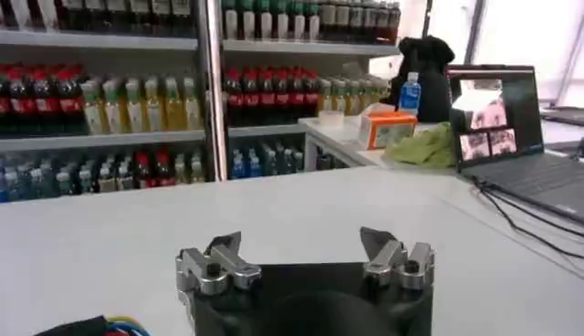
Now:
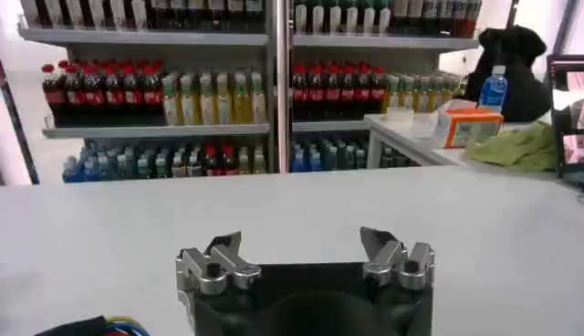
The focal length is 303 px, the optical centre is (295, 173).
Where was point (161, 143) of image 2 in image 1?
[85, 154]
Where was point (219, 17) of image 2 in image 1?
[144, 20]
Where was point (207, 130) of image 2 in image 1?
[137, 138]
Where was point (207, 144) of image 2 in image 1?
[139, 153]
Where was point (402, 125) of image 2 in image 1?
[334, 128]
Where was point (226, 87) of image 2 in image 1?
[156, 93]
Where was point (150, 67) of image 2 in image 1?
[66, 71]
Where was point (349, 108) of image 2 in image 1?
[284, 112]
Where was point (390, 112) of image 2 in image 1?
[322, 116]
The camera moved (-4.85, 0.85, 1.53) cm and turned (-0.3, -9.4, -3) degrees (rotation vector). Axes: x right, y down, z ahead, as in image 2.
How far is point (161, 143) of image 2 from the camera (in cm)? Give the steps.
Same point in image 1: (85, 154)
Lens distortion: small
With the camera's turn undone = (85, 154) rotated by (0.3, 9.4, 3) degrees = (153, 145)
Shift in x = 153 − 161 = -8 px, too small to triangulate
Depth ≈ 148.7 cm
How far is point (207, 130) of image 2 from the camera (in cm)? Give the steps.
Same point in image 1: (137, 138)
Lens distortion: small
With the camera's turn undone = (137, 138) rotated by (0.3, 9.4, 3) degrees = (198, 132)
Shift in x = 198 − 207 = -9 px, too small to triangulate
Depth ≈ 126.4 cm
